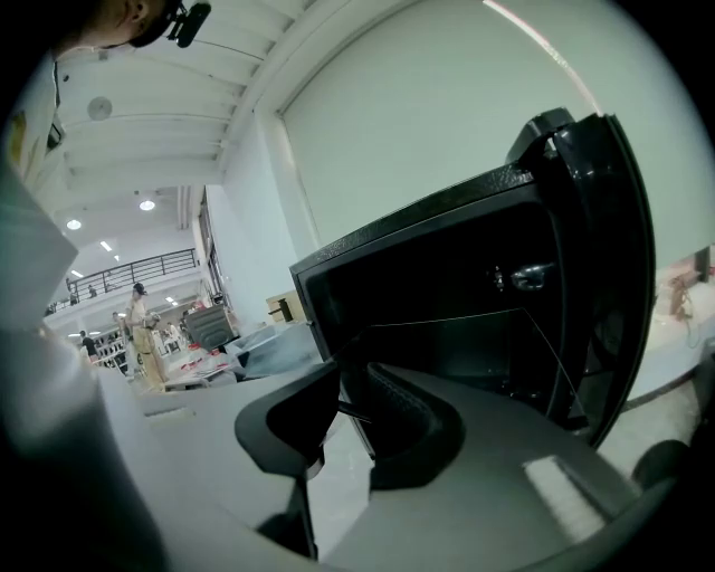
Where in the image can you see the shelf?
(475,352)

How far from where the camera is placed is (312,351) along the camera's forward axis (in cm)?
94.2

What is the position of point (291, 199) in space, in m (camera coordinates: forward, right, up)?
(1.039, -0.450, 0.575)

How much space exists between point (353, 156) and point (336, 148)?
0.153m

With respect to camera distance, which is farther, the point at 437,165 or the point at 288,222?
the point at 288,222

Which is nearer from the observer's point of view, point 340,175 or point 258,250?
point 340,175

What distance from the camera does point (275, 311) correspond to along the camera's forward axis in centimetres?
108.1

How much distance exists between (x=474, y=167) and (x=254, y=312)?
222.5cm

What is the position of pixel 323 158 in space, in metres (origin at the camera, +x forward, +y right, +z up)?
(0.923, -0.215, 0.803)

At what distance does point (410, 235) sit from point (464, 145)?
2.440 feet

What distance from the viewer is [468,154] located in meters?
0.512

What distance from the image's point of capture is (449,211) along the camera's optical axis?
0.123 meters

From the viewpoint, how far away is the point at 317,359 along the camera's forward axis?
37.78 inches

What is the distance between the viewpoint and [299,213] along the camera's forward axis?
3.542ft

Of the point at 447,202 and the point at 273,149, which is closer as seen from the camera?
the point at 447,202

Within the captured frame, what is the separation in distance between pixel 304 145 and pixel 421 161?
869 millimetres

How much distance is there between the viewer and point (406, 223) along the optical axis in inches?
5.87

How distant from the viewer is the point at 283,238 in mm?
1041
